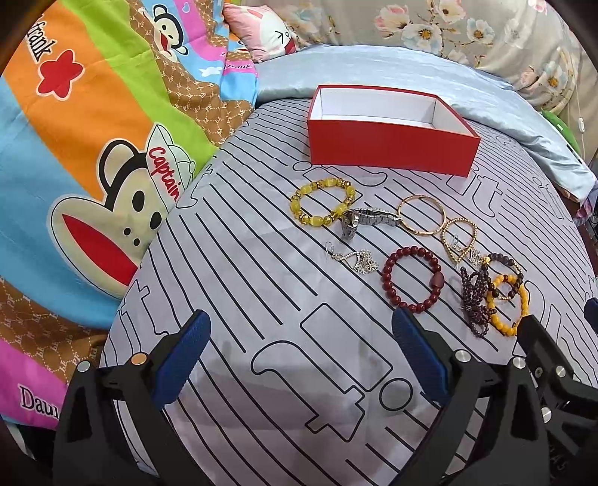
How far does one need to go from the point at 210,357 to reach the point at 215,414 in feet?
0.158

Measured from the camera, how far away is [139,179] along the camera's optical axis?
8.90 inches

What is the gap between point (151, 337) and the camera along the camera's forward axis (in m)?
0.170

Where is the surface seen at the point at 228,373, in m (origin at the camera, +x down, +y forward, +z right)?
(0.101, 0.151, -0.055)

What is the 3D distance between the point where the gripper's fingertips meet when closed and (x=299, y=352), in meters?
0.055

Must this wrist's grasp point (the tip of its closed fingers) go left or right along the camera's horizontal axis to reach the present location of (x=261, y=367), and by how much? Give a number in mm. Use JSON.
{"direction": "left", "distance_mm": 28}

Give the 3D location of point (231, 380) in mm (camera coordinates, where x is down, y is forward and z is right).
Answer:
(105, 147, -52)

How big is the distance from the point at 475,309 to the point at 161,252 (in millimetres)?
325

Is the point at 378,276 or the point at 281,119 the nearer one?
the point at 378,276

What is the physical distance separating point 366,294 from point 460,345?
9.6cm

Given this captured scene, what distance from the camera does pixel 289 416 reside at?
129 millimetres

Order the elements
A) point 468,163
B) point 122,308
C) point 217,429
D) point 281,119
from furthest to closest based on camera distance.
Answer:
point 281,119, point 468,163, point 122,308, point 217,429

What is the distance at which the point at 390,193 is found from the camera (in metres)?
0.248

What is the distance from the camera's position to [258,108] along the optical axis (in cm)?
45.5

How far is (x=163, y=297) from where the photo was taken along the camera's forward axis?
0.195m

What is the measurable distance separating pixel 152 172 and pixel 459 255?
0.370 m

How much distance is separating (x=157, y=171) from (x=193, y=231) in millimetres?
108

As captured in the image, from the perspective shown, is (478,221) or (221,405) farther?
(478,221)

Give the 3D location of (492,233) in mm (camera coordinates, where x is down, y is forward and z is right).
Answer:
(-11, 197, 225)

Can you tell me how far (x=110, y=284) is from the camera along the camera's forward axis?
0.193 m

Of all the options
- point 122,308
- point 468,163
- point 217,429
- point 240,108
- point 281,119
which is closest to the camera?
point 217,429

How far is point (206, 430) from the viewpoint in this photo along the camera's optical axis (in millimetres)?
121

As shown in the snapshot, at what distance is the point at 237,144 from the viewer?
1.146ft

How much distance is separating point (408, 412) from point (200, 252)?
0.239 m

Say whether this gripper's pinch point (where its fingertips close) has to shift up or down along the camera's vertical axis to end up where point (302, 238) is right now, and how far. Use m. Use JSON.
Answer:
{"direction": "up", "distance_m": 0.039}

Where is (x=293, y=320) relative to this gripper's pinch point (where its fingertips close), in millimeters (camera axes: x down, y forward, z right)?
(27, 45, -4)

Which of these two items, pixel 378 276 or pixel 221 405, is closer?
pixel 221 405
